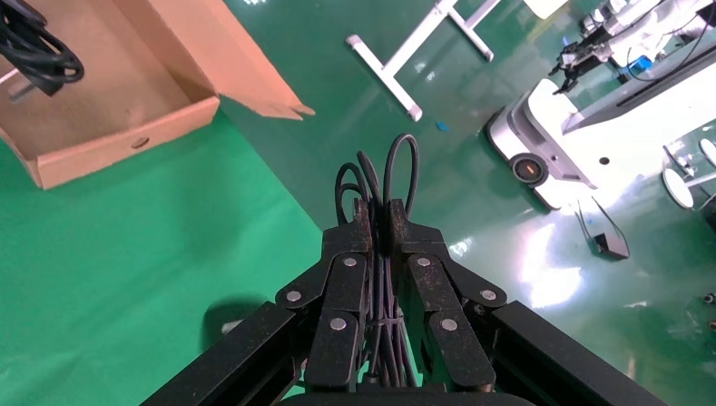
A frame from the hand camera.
Distance of pixel 85,232 from the lens? (in centimeters) Leave out the unit.

34.3

depth check: pixel 210,77 vs pixel 445,203, which is farther

pixel 445,203

What's the range from the camera to pixel 526,149? (in centimeters) Leave out the unit.

189.3

